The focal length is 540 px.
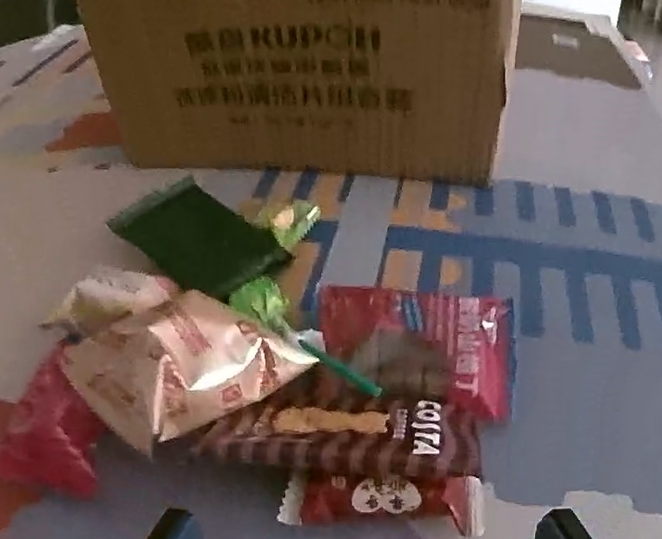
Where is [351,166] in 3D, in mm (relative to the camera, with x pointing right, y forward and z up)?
(11, 303, 59)

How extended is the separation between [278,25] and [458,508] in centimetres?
22.8

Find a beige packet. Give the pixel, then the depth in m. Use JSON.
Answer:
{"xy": [179, 360], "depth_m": 0.160}

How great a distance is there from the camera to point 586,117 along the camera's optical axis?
0.356 meters

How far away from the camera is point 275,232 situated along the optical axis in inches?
10.16

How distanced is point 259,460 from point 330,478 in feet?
0.076

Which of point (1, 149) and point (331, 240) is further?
point (1, 149)

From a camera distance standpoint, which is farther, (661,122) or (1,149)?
(1,149)

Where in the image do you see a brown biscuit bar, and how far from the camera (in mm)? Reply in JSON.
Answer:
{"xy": [344, 434], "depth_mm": 161}

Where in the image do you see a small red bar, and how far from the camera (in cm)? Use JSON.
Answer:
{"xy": [384, 500], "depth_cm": 15.3}

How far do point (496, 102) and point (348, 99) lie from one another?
75mm

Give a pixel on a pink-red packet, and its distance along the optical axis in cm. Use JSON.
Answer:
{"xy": [49, 434], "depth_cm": 16.8}

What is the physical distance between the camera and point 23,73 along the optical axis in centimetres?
59.6

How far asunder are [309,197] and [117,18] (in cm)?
15.2

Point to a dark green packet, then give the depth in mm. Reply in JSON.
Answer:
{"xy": [201, 239], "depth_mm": 253}

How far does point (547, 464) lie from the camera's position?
172 mm

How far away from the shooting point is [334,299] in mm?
221

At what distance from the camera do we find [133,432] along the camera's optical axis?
14.7 centimetres

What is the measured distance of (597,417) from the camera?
183 millimetres

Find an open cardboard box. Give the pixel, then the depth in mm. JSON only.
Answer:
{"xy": [310, 30], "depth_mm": 245}

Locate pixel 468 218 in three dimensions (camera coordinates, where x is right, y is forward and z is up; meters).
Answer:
(0.071, 0.273, 0.027)

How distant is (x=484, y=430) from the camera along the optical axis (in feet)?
0.606
